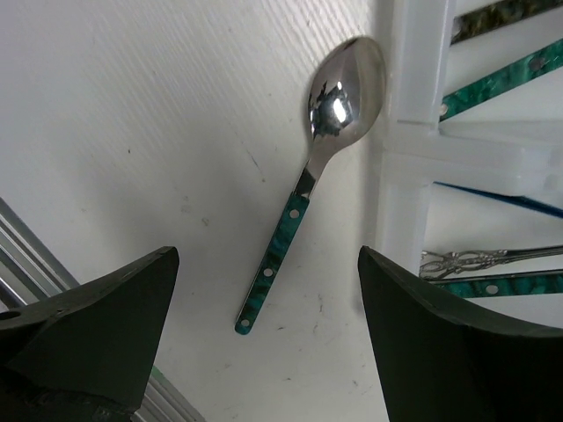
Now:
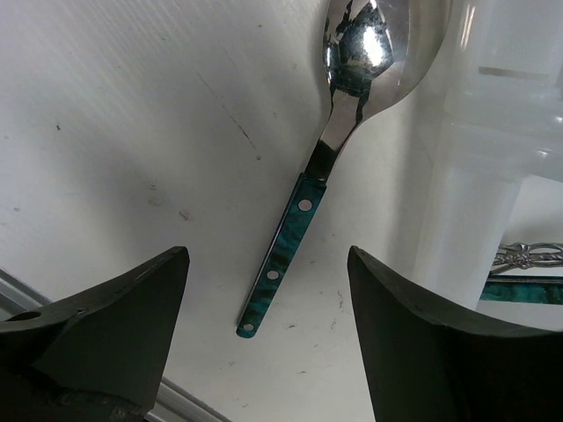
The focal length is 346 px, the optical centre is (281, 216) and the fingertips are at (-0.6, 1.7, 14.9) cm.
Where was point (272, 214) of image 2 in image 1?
[270, 223]
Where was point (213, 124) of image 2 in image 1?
[234, 155]
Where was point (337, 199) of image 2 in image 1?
[318, 214]
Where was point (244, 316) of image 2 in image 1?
[242, 312]
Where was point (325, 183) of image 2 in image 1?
[308, 197]
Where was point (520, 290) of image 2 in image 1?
[454, 288]
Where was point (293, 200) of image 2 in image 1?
[286, 210]
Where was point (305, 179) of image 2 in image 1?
[295, 195]
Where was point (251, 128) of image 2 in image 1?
[259, 159]
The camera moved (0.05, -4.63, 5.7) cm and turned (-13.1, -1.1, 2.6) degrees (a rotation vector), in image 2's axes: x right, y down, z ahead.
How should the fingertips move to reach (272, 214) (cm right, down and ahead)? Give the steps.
Same point in image 1: (270, 223)
Lens distortion: small
Corrected for the turn = (270, 223) rotated by (13.1, 1.1, -2.6) degrees = (275, 143)
Shift in y = 143 - 214 = -71 px
Pixels from centre = 143 - 216 = -73 px
Depth = (focal length · move down - pixels from centre · move ahead) / shift = (346 · (-4.63) - (-73) · 5.7) / (-71) = (-1601.98 - (-416.1)) / (-71) = -1185.88 / (-71) = 16.7 cm
Right of the camera = (x - centre x) · depth / focal length = (272 - 281) · 16.7 / 346 = -0.4 cm
Down from the camera = (y - centre y) · depth / focal length = (214 - 216) · 16.7 / 346 = -0.1 cm
Offset = (right, down, depth) - fingertips = (-0.4, -0.1, 16.7) - (-0.6, 1.7, 14.9) = (0.2, -1.8, 1.8) cm
Is that point where the fingertips would close? no
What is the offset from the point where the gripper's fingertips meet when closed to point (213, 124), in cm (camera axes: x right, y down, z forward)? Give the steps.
Same point in image 1: (234, 155)
Lens distortion: small
Corrected for the turn = (234, 155) rotated by (13.1, 1.1, -2.6) degrees = (233, 71)
Shift in y = 71 - 124 = -53 px
Pixels from centre = 71 - 216 = -145 px
Depth = (focal length · move down - pixels from centre · move ahead) / shift = (346 · (-4.63) - (-145) · 5.7) / (-53) = (-1601.98 - (-826.5)) / (-53) = -775.48 / (-53) = 14.6 cm
Right of the camera = (x - centre x) · depth / focal length = (213 - 281) · 14.6 / 346 = -2.9 cm
Down from the camera = (y - centre y) · depth / focal length = (124 - 216) · 14.6 / 346 = -3.9 cm
Offset = (right, down, depth) - fingertips = (-2.9, -3.9, 14.6) - (-0.6, 1.7, 14.9) = (-2.3, -5.6, -0.3) cm
Is that point where the fingertips would close? no
